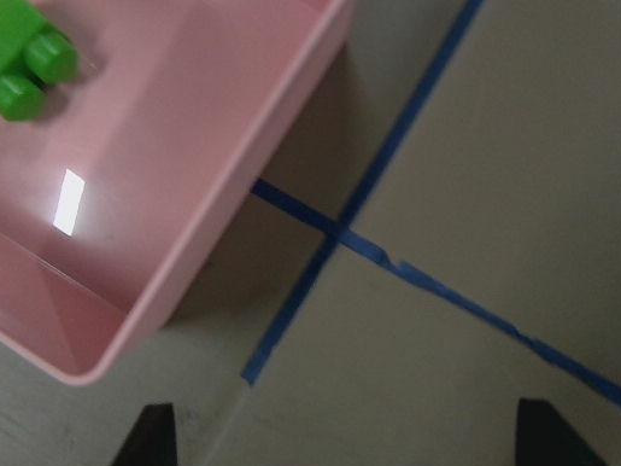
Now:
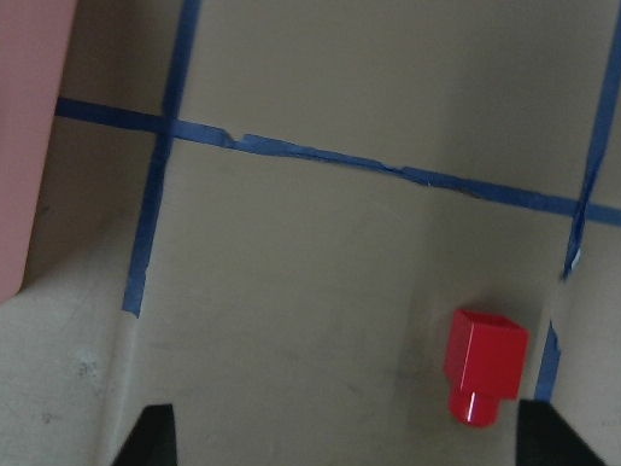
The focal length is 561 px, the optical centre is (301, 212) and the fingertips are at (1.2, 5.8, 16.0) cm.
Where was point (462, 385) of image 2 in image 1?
out of view
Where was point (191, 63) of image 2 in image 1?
[376, 185]
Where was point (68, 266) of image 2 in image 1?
[209, 320]
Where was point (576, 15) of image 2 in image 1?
out of view
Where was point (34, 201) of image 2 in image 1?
[206, 254]
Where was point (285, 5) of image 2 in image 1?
[472, 163]
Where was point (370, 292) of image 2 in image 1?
[467, 444]
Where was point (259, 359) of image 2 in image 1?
out of view
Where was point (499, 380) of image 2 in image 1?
out of view
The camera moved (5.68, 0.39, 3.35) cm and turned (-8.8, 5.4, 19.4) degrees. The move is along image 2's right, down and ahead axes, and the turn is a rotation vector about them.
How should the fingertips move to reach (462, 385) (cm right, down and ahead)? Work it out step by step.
Match in image 1: out of view, so can't triangulate
Depth by eye ≈ 28.3 cm
Right of the camera = (x − centre x) × depth / focal length = (462 − 301) × 28.3 / 561 = 8.1 cm
Down from the camera = (y − centre y) × depth / focal length = (385 − 212) × 28.3 / 561 = 8.7 cm
Offset = (right, down, depth) − fingertips = (8.1, 8.7, 28.3) − (1.2, 5.8, 16.0) = (6.9, 2.9, 12.3) cm
Between the fingers? no
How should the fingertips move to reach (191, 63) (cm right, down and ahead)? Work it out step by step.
Match in image 1: (376, 185)
Lens distortion: small
With the camera's turn undone = (376, 185) rotated by (8.8, -5.4, -19.4) degrees = (297, 84)
Disparity in x = 297 − 191 = 106 px
Pixels from centre = 297 − 301 = -4 px
Depth = (focal length × move right − pixels from centre × move ahead) / disparity = (561 × 5.68 − (-4) × 3.35) / 106 = (3186.48 − (-13.4)) / 106 = 3199.88 / 106 = 30.2 cm
Right of the camera = (x − centre x) × depth / focal length = (191 − 301) × 30.2 / 561 = -5.9 cm
Down from the camera = (y − centre y) × depth / focal length = (63 − 212) × 30.2 / 561 = -8.0 cm
Offset = (right, down, depth) − fingertips = (-5.9, -8.0, 30.2) − (1.2, 5.8, 16.0) = (-7.1, -13.8, 14.2) cm
Between the fingers? no
